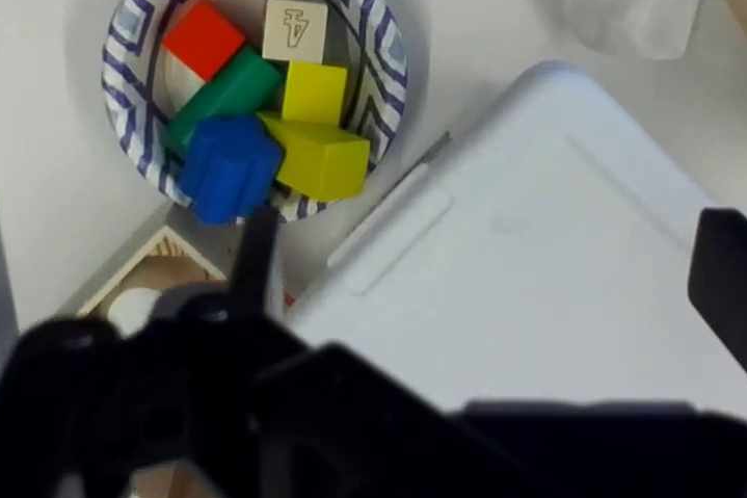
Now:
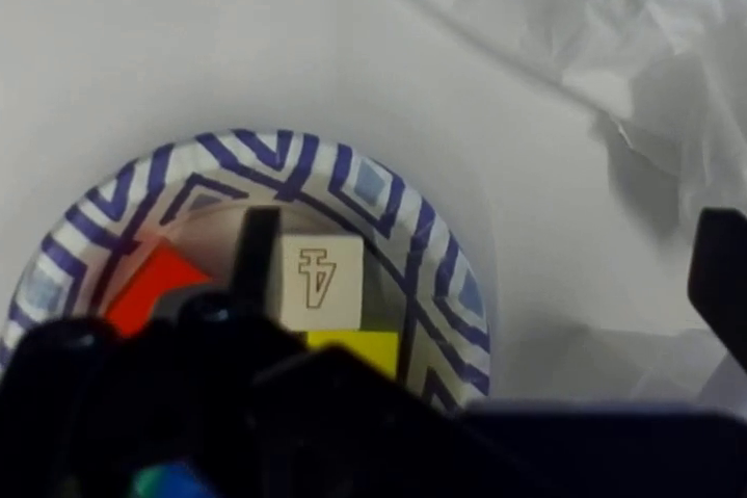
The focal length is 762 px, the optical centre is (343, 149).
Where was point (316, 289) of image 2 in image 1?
[294, 35]
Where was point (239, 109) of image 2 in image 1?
out of view
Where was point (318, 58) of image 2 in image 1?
out of view
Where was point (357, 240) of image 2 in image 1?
[324, 6]
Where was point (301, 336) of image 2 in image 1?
[287, 66]
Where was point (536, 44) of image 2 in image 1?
out of view
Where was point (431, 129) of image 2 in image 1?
out of view
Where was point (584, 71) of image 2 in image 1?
out of view
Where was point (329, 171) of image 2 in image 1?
out of view
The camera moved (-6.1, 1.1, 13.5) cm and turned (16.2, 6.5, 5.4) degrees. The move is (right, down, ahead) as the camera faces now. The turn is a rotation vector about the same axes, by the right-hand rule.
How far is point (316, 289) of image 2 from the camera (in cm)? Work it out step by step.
Match in image 1: (294, 35)
Lens distortion: small
Corrected for the turn = (294, 35) rotated by (-16.2, -6.5, -5.4) degrees = (205, 261)
Shift in x = 205 - 316 = -111 px
Pixels from centre = 205 - 343 = -138 px
Depth = (focal length · move right - pixels from centre · move ahead) / shift = (762 · (-6.1) - (-138) · 13.5) / (-111) = (-4648.2 - (-1863)) / (-111) = -2785.2 / (-111) = 25.1 cm
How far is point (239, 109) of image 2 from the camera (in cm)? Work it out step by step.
Match in image 1: out of view, so can't triangulate
Depth ≈ 28.3 cm
